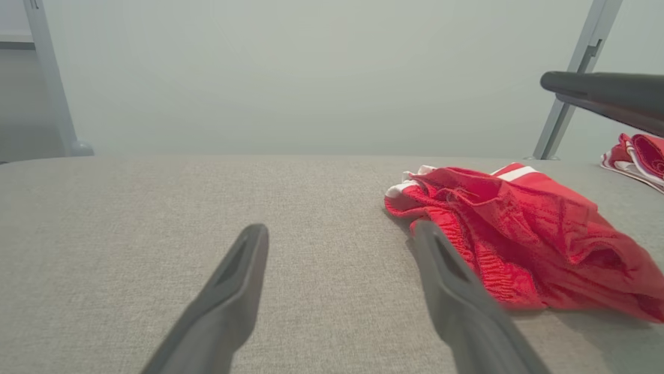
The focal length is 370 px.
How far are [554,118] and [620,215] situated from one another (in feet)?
1.76

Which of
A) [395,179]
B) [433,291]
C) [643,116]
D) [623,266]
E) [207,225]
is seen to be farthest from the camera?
[395,179]

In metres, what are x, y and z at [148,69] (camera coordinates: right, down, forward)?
(-0.312, -0.199, 0.645)

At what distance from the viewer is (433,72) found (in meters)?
0.72

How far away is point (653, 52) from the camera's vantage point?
763 mm

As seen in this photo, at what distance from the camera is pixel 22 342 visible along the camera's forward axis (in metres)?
0.20

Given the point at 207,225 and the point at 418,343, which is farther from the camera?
the point at 207,225

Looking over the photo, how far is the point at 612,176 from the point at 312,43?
1.680ft

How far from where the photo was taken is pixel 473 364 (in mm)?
63

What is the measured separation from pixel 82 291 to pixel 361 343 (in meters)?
0.17

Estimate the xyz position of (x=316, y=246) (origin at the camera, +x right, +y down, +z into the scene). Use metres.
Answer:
(-0.012, 0.045, 0.277)

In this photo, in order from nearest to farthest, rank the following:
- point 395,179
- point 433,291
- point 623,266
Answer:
point 433,291
point 623,266
point 395,179

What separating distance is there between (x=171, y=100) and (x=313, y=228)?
0.50 metres

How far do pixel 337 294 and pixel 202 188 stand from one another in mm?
182

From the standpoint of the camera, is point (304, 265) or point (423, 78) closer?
point (304, 265)

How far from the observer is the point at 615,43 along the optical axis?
2.435 feet

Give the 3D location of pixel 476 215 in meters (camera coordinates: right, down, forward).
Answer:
(0.095, 0.019, 0.237)

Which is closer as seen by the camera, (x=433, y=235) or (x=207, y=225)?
(x=433, y=235)

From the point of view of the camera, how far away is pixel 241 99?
2.283 feet

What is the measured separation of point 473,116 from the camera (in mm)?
785

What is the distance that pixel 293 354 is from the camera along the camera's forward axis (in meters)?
0.20

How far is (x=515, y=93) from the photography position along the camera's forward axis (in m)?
0.77

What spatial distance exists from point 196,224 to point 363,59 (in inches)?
19.88
